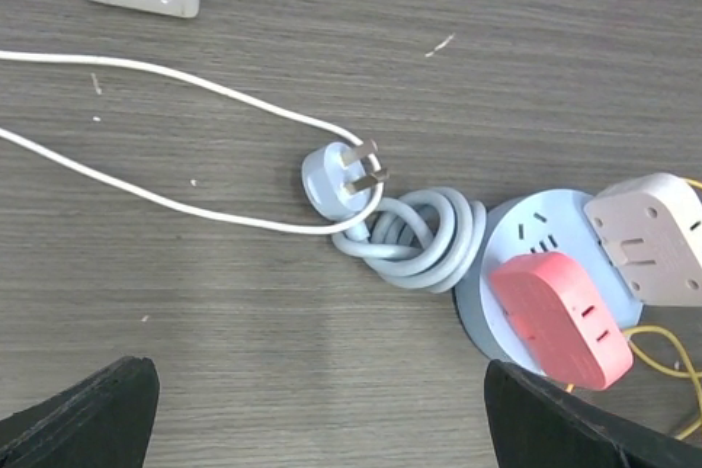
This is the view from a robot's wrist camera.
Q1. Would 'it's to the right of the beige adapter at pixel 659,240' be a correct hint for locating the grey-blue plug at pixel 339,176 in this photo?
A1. no

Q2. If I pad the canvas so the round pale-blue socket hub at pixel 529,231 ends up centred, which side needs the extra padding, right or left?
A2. right

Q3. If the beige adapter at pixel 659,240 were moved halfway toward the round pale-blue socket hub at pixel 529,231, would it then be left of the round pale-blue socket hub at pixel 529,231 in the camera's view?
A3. no

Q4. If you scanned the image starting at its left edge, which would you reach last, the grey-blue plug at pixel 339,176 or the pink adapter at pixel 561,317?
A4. the pink adapter

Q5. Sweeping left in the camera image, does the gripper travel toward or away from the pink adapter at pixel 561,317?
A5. away from

